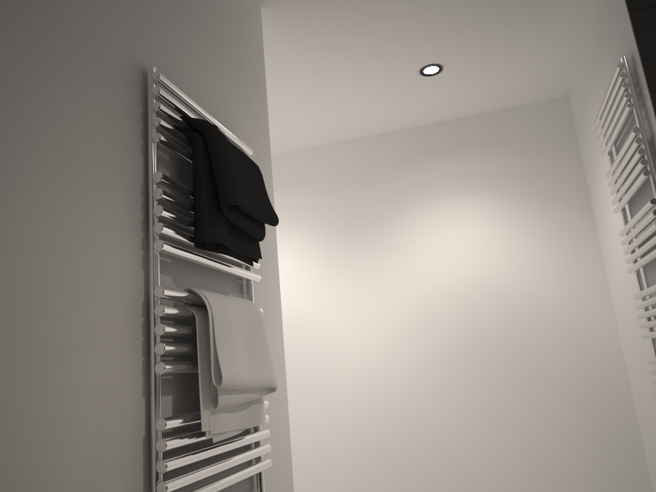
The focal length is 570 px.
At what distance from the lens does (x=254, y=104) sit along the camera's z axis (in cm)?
181

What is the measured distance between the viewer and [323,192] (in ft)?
10.6

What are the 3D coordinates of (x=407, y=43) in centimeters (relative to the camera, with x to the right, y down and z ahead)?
(33, -75, 233)

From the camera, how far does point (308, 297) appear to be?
3.11 metres

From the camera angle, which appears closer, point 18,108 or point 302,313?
point 18,108

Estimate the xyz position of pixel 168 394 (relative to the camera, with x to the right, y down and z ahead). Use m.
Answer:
(-0.31, 0.32, 1.10)

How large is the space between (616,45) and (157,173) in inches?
64.5

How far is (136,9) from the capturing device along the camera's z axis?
1206mm

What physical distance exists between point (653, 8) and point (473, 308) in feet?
5.15

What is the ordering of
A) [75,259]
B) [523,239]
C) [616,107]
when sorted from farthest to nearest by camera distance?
[523,239]
[616,107]
[75,259]

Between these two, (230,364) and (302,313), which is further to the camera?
(302,313)

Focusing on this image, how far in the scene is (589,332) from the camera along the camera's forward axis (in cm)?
267

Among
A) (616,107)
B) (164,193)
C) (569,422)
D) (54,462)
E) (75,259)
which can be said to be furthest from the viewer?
(569,422)

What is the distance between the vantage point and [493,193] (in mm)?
2940

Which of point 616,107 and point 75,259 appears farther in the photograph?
point 616,107

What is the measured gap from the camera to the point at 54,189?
0.88 meters

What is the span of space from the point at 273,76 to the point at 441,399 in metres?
1.73

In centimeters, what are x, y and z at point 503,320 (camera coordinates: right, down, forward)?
(86, 46, 279)

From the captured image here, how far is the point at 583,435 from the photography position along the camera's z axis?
2.59 m

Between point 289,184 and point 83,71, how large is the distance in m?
2.30

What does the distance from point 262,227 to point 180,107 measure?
13.7 inches

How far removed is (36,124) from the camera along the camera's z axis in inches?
34.3

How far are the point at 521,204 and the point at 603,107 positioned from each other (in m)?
0.88
